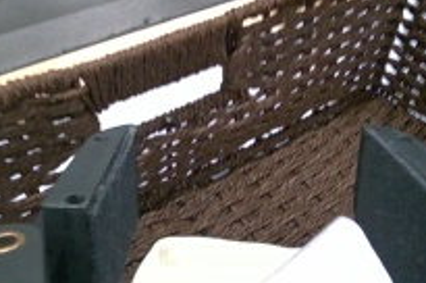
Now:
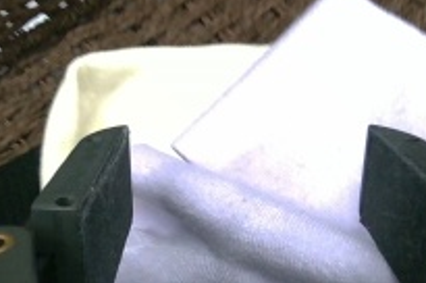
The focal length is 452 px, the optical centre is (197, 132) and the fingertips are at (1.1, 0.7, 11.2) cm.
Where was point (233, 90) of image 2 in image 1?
[270, 279]
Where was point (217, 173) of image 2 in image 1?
out of view
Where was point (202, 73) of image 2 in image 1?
[243, 263]
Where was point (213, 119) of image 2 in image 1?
out of view
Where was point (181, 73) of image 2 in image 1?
[229, 261]
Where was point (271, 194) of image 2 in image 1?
out of view
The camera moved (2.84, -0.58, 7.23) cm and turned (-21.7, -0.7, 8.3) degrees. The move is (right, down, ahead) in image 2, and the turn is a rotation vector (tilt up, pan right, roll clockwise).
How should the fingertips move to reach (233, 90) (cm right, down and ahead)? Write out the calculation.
In image 1: (270, 279)
Lens distortion: small
Corrected for the turn = (270, 279) rotated by (21.7, 0.7, -8.3) degrees = (280, 92)
Disparity in x = 280 - 233 = 47 px
Pixels from centre = 280 - 197 = 83 px
Depth = (focal length × move right - pixels from centre × move ahead) / disparity = (452 × 2.84 - 83 × 7.23) / 47 = (1283.68 - 600.09) / 47 = 683.59 / 47 = 14.5 cm
Right of the camera = (x - centre x) × depth / focal length = (233 - 197) × 14.5 / 452 = 1.2 cm
Down from the camera = (y - centre y) × depth / focal length = (90 - 132) × 14.5 / 452 = -1.3 cm
From the fingertips = (right, down, depth) - fingertips = (1.2, -1.3, 14.5) - (1.1, 0.7, 11.2) = (0.1, -2.0, 3.3) cm
Would the fingertips close on that exact spot? no
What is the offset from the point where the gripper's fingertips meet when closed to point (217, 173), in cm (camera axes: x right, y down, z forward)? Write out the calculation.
In image 1: out of view, so can't triangulate
Estimated depth ≈ 12.3 cm
Right of the camera = (x - centre x) × depth / focal length = (217 - 197) × 12.3 / 452 = 0.5 cm
Down from the camera = (y - centre y) × depth / focal length = (173 - 132) × 12.3 / 452 = 1.1 cm
From the fingertips = (right, down, depth) - fingertips = (0.5, 1.1, 12.3) - (1.1, 0.7, 11.2) = (-0.6, 0.4, 1.1) cm
Would the fingertips close on that exact spot? maybe
